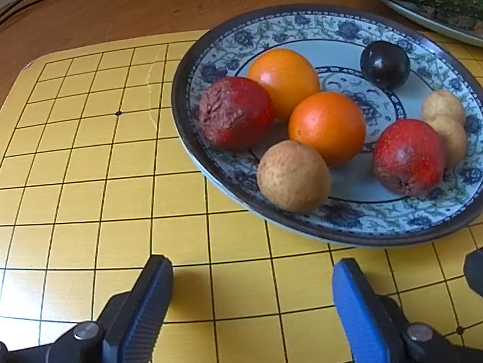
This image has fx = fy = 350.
Relative to the round brown kiwi-like fruit at 292,177, how far left/right, up/down and forward/back is the small dark purple-black round fruit at 382,62, using the camera's directions? Roughly is fine.
right: 6 cm / up: 6 cm / forward: 6 cm

Relative to the photo, should the blue patterned plate at 360,212 be pushed down or up so it arrives at the small dark purple-black round fruit at 382,62?
up

Does the round brown kiwi-like fruit at 292,177 measure wider than 5 cm? (Y/N)
N

